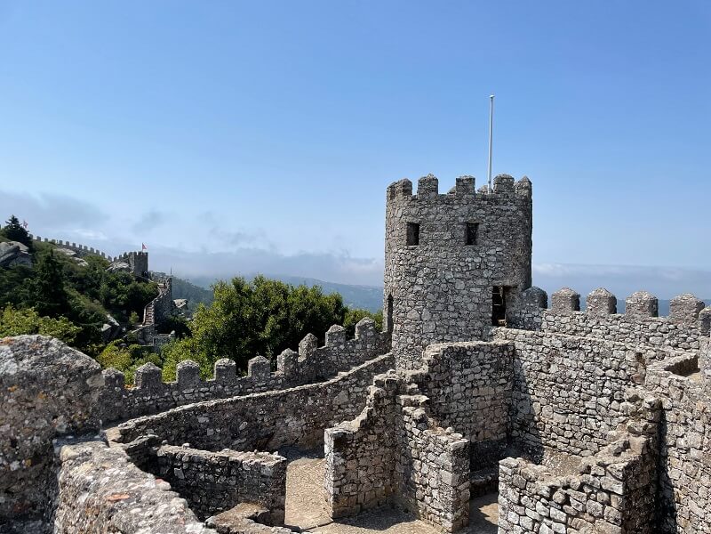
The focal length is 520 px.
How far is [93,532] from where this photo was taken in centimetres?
395

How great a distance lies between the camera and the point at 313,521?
9797mm

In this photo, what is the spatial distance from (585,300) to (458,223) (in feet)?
12.2

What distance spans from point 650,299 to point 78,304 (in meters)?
37.7

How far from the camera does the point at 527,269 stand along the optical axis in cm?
1455

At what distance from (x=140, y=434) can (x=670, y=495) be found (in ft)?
31.2

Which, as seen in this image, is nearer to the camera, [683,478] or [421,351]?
[683,478]

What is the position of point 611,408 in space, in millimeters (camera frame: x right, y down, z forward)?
(5040, 2779, 10328)

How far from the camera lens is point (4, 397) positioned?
4.69 meters

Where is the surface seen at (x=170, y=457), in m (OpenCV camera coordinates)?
(-3.11, 3.20, 8.79)

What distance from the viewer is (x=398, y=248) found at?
48.7 feet

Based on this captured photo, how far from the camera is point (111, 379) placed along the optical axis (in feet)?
41.3

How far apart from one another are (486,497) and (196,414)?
661 cm

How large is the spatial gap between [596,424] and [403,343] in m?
5.55

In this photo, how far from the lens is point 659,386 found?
25.1 feet

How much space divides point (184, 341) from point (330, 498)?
19.1 meters

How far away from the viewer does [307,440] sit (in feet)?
44.5

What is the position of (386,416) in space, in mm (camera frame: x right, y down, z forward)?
(615, 2987, 10508)

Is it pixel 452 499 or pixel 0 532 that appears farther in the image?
pixel 452 499

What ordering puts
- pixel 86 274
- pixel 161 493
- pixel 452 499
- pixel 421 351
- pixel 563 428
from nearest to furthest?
pixel 161 493, pixel 452 499, pixel 563 428, pixel 421 351, pixel 86 274

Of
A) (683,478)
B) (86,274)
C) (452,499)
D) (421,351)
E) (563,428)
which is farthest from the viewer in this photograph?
(86,274)

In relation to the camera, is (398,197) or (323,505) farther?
(398,197)

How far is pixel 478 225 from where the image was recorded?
46.0ft
